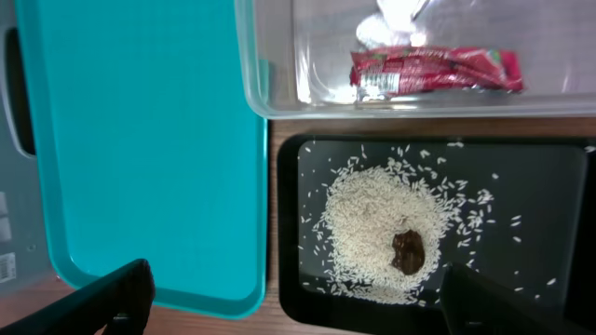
Is the tray at (142,136) positioned less than 70 centimeters from the arm's fingertips? Return a boolean.
true

